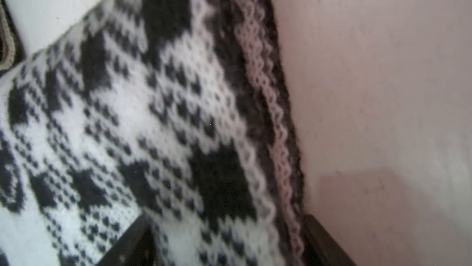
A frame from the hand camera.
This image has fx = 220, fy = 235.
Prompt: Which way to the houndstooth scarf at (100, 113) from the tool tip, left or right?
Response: left

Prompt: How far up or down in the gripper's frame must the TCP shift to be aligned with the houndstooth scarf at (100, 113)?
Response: up by 5.0 cm

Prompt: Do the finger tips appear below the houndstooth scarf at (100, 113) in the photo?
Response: yes

